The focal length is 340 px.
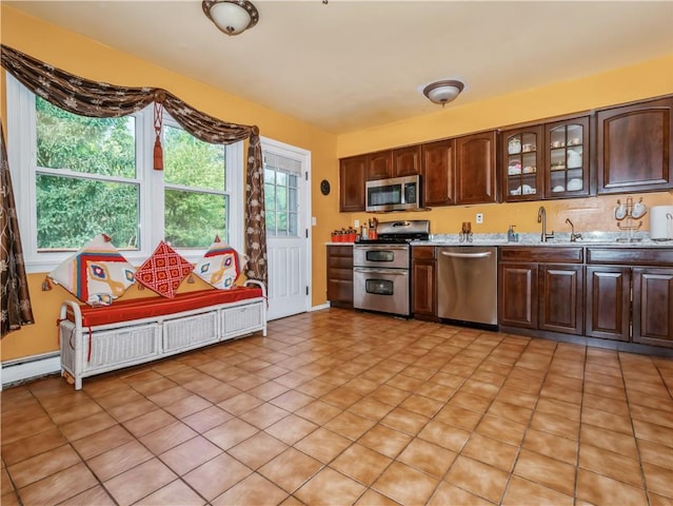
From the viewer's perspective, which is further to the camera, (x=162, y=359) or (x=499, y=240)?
(x=499, y=240)

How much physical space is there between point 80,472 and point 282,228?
321 cm

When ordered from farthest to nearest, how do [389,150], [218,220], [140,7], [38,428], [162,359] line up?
1. [389,150]
2. [218,220]
3. [162,359]
4. [140,7]
5. [38,428]

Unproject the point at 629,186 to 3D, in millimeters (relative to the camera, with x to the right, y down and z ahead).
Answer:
(2669, -609, 3087)

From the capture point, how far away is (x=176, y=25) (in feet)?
8.26

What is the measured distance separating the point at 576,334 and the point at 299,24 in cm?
353

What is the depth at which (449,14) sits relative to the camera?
7.87ft

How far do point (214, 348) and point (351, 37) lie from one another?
2891 millimetres

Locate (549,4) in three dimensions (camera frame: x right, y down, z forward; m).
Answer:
(1.45, -1.69, 2.32)

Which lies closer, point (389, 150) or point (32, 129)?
point (32, 129)

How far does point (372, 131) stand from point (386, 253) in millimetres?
1884

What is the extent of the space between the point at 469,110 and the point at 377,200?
1.55 m

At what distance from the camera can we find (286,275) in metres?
4.38

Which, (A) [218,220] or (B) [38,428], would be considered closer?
(B) [38,428]

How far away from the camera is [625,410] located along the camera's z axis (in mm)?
1911

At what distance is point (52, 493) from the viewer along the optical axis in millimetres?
1320

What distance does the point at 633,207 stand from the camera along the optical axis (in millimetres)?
3218

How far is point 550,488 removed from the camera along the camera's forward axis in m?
1.32

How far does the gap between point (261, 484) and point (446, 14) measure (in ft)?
9.88

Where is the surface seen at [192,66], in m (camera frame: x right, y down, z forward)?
(-1.32, -1.70, 3.11)

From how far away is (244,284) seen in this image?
3.68m

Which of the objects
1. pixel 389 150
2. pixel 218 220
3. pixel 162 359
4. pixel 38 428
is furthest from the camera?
pixel 389 150

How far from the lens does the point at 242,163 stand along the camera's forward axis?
379 centimetres
